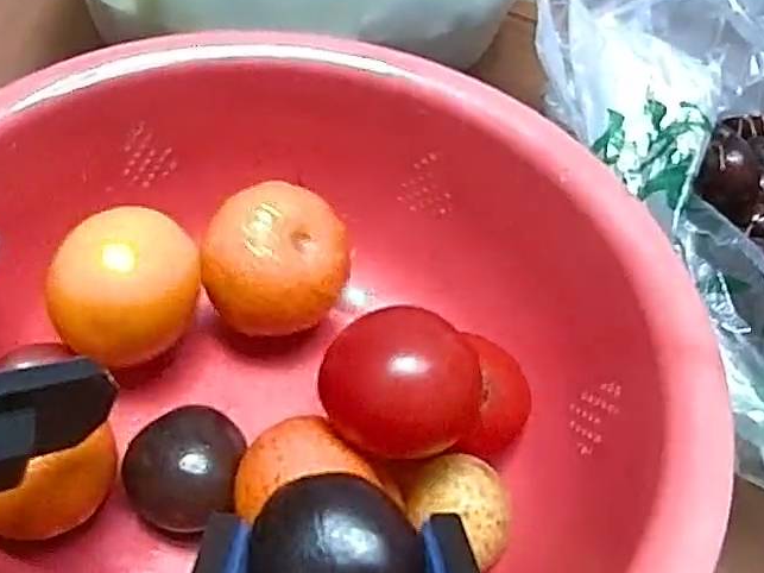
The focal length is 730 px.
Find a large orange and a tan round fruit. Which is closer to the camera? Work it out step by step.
Large orange: at (272, 243), depth ≈ 17.5 cm
Tan round fruit: at (450, 484), depth ≈ 15.1 cm
Compare the depths: 15.1 < 17.5
Answer: tan round fruit
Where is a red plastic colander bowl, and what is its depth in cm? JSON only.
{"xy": [478, 216], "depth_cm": 18.7}
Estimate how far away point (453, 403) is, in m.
0.136
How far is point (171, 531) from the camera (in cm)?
16.4
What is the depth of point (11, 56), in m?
0.277
